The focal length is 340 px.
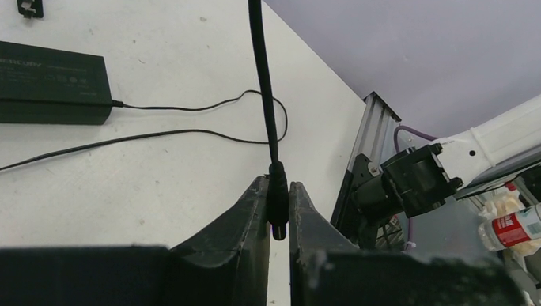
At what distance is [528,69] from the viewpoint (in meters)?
0.583

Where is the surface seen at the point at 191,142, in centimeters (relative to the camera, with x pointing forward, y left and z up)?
(39.2, 8.9, 1.2)

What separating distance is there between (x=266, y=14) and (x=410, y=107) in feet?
1.164

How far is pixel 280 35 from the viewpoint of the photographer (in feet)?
2.029

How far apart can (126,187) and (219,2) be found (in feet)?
1.178

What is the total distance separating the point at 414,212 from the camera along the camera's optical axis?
42.0 cm

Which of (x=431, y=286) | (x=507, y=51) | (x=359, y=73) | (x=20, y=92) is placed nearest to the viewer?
(x=431, y=286)

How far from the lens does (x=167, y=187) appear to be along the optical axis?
0.350m

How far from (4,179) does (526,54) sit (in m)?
0.748

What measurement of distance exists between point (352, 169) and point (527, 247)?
519 mm

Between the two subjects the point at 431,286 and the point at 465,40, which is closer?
the point at 431,286

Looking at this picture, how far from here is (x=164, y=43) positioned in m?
0.440

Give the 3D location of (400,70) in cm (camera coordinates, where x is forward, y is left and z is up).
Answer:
(67.2, -26.3, 16.6)

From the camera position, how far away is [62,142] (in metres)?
0.311

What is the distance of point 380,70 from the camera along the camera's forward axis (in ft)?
2.257

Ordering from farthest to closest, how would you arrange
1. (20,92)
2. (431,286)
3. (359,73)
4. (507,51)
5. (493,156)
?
(359,73) > (507,51) > (493,156) > (20,92) > (431,286)

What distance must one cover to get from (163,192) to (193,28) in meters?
0.258

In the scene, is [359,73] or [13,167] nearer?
[13,167]

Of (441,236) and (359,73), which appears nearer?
(441,236)

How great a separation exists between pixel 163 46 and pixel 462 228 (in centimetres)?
66.3

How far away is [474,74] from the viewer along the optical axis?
0.624 meters

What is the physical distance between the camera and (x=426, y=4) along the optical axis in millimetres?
582

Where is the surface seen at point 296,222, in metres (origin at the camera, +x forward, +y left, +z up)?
(0.094, -0.007, -0.019)
